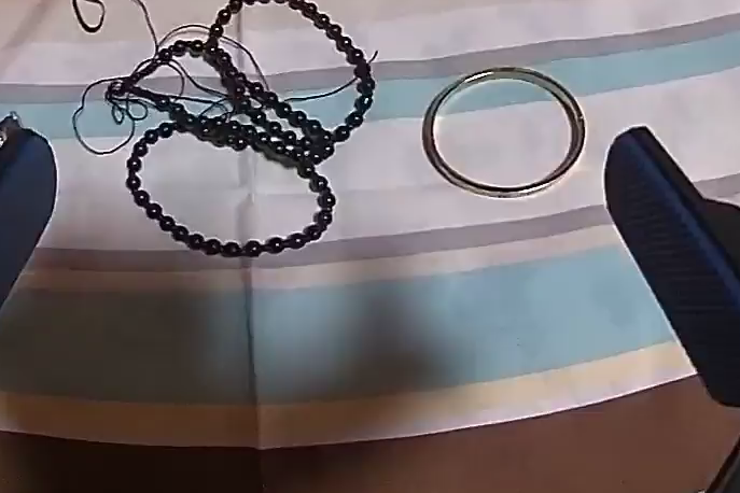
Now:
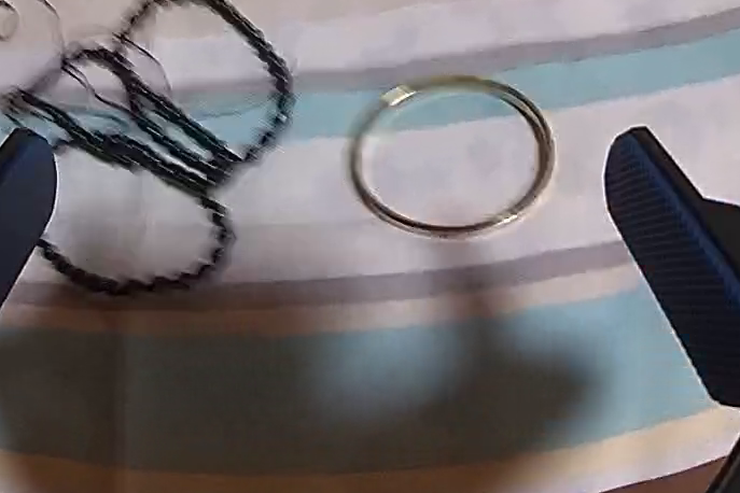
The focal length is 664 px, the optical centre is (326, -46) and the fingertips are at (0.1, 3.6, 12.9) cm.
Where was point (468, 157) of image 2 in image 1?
[518, 133]
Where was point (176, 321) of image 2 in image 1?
[298, 273]
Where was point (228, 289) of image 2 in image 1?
[335, 244]
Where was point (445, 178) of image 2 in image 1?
[500, 150]
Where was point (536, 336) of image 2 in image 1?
[581, 274]
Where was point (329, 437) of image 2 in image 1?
[427, 360]
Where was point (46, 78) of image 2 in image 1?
[144, 68]
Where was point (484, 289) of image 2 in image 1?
[538, 237]
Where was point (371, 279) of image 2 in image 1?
[449, 231]
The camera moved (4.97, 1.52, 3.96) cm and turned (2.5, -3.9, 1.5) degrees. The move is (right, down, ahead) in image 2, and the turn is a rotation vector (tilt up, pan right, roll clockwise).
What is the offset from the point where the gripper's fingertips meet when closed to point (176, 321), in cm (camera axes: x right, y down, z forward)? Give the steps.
In image 1: (298, 273)
Lens distortion: too large to triangulate
Estimated depth ≈ 17.1 cm
Right of the camera ≈ -4.4 cm
Down from the camera ≈ 10.9 cm
From the fingertips = (right, down, depth) - fingertips = (-4.4, 10.9, 17.1) - (0.1, 3.6, 12.9) = (-4.5, 7.3, 4.2) cm
Between the fingers? no
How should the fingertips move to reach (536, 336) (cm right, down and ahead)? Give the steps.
In image 1: (581, 274)
Lens distortion: too large to triangulate
Estimated depth ≈ 15.5 cm
Right of the camera ≈ 5.8 cm
Down from the camera ≈ 10.6 cm
From the fingertips = (right, down, depth) - fingertips = (5.8, 10.6, 15.5) - (0.1, 3.6, 12.9) = (5.7, 7.0, 2.6) cm
Between the fingers? no
